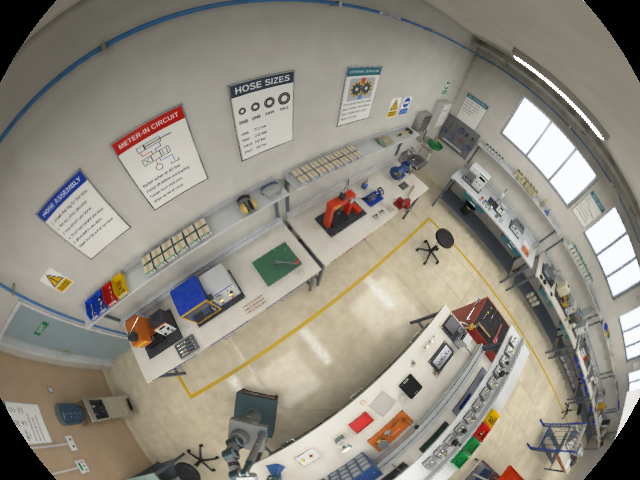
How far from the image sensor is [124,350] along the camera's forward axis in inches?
76.42

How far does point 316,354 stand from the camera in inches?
95.10

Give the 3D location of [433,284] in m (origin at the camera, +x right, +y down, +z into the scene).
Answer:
(1.786, 0.700, 3.009)

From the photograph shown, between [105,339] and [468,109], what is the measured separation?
21.070 feet

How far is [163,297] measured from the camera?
1715mm

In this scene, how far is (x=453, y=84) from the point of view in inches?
90.56

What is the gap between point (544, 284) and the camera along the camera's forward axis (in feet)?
7.24

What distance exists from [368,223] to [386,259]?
1.01 meters

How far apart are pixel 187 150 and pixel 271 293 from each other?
139.5cm

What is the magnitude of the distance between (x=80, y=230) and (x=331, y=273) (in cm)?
282.3

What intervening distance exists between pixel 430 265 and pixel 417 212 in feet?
3.47

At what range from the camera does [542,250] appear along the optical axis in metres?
2.52

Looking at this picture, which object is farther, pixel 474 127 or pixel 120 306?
pixel 474 127

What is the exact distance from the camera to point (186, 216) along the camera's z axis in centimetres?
137.7

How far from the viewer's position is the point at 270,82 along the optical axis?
101.6 cm

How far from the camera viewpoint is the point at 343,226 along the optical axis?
7.652ft

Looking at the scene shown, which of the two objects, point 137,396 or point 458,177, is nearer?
point 137,396

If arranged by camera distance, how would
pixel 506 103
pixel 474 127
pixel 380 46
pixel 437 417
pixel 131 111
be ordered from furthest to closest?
pixel 474 127
pixel 506 103
pixel 437 417
pixel 380 46
pixel 131 111

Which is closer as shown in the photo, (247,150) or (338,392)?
(247,150)

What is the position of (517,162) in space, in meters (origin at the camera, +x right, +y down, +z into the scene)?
(3.334, -1.308, 2.364)

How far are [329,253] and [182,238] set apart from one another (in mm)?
1379

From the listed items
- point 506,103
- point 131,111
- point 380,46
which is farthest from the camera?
point 506,103

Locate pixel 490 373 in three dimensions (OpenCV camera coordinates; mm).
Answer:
(1337, 1047, 1071)
